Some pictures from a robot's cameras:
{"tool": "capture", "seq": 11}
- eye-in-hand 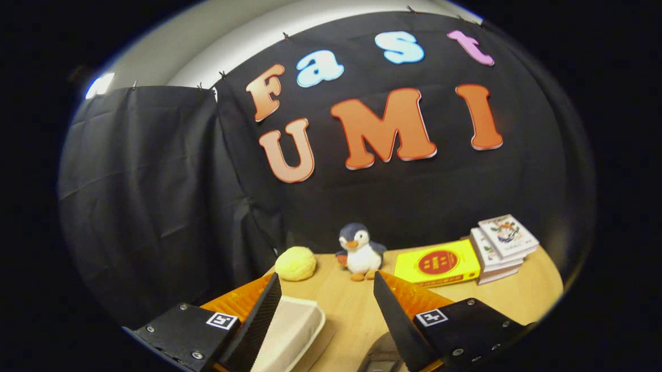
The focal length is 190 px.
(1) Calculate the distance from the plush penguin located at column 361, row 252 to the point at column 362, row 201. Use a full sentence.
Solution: The real-world distance between the plush penguin located at column 361, row 252 and the point at column 362, row 201 is approximately 29.0cm.
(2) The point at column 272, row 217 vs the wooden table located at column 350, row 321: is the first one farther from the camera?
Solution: Yes
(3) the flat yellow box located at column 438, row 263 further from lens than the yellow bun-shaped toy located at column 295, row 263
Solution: No
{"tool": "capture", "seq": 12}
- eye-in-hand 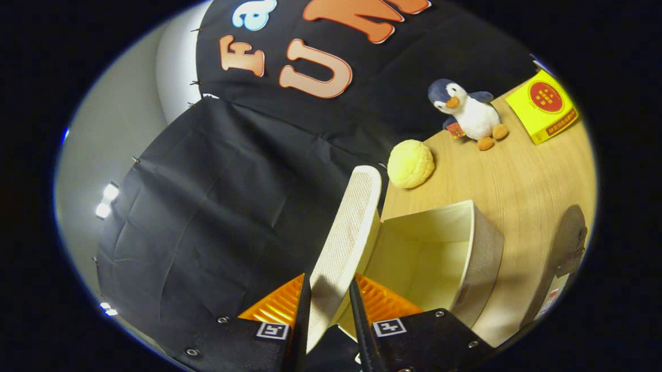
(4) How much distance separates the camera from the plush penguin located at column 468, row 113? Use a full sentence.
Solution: From the lens, the plush penguin located at column 468, row 113 is about 32.4cm away.
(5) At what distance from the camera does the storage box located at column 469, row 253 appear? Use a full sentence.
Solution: The z-distance from the camera to the storage box located at column 469, row 253 is 14.1cm.
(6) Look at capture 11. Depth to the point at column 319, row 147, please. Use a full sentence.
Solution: The distance between the camera and the point at column 319, row 147 comes out to 81.0cm.
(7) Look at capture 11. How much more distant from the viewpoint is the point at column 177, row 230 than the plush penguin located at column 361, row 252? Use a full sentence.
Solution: Depth-wise, the point at column 177, row 230 exceeds the plush penguin located at column 361, row 252 by 10.1cm.
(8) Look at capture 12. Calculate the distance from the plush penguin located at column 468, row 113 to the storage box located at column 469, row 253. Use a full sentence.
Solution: The plush penguin located at column 468, row 113 and the storage box located at column 469, row 253 are 38.6cm apart.
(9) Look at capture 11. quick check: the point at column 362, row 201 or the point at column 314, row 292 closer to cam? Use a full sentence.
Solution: Weighing the point at column 362, row 201 against the point at column 314, row 292 for camera distance, the nearer is the point at column 314, row 292.
